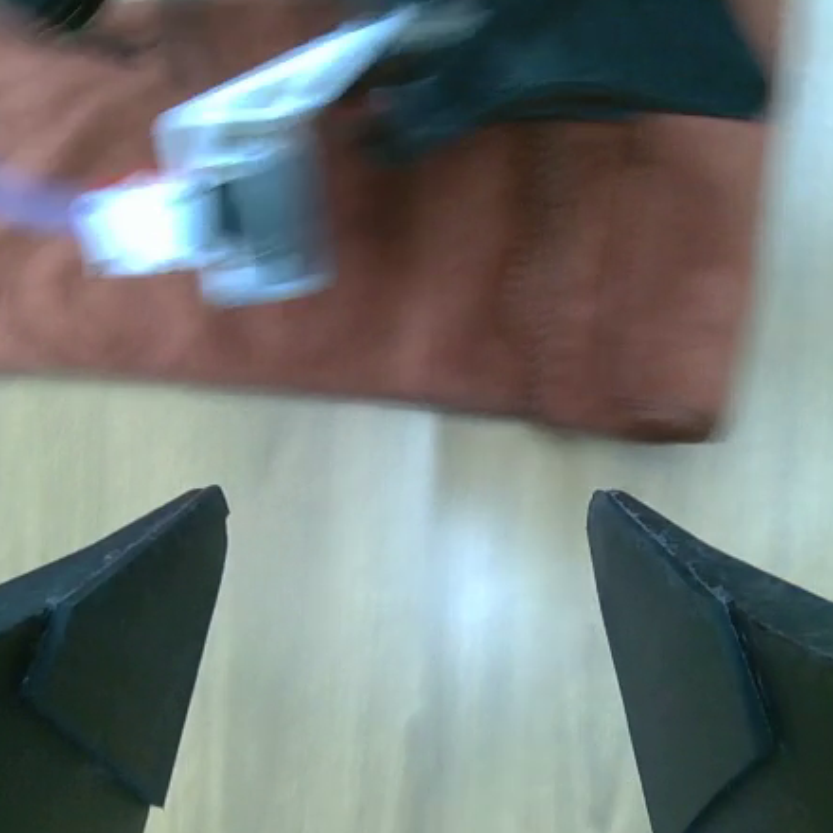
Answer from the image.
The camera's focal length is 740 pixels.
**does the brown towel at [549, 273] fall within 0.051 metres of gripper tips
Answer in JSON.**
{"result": false}

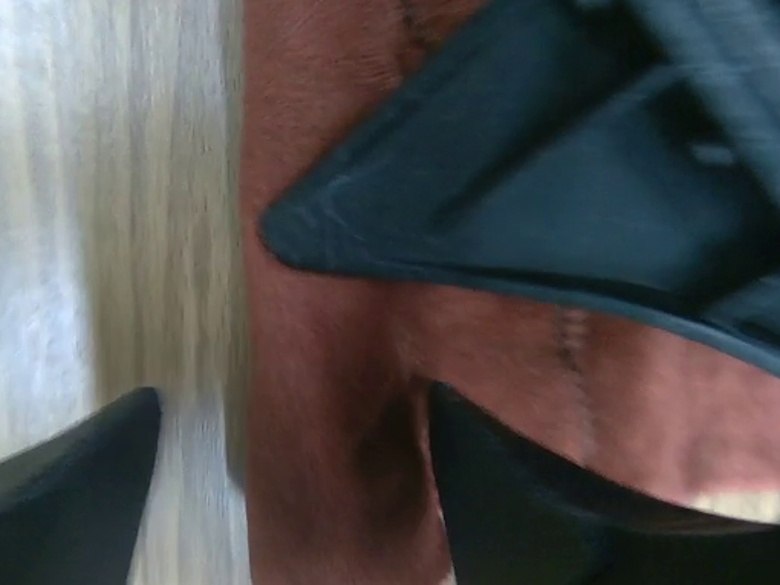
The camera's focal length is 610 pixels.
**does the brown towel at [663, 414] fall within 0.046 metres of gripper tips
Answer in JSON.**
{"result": false}

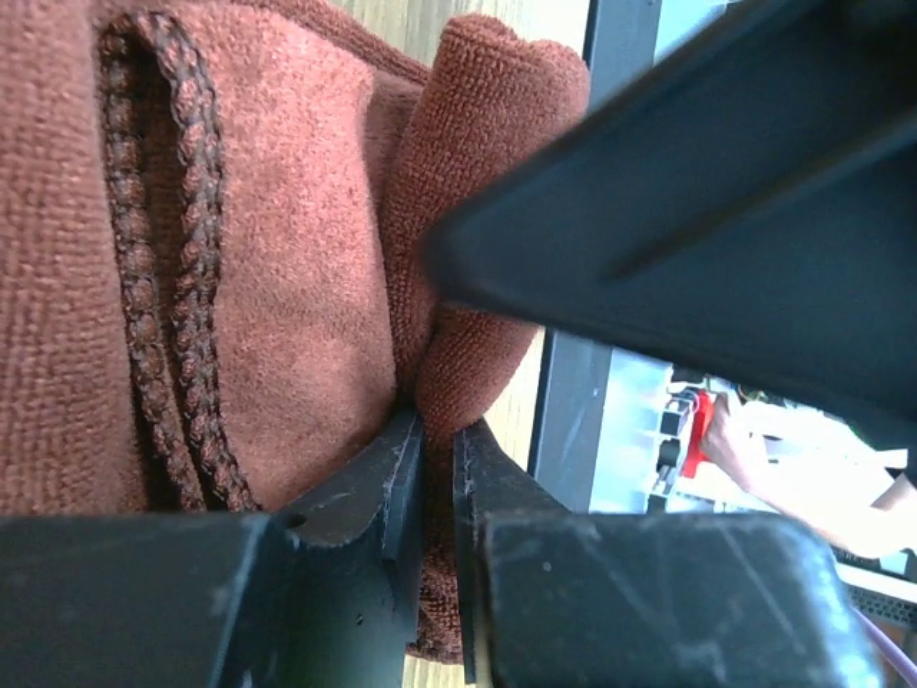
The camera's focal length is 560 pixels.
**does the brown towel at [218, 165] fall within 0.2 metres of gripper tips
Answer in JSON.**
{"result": true}

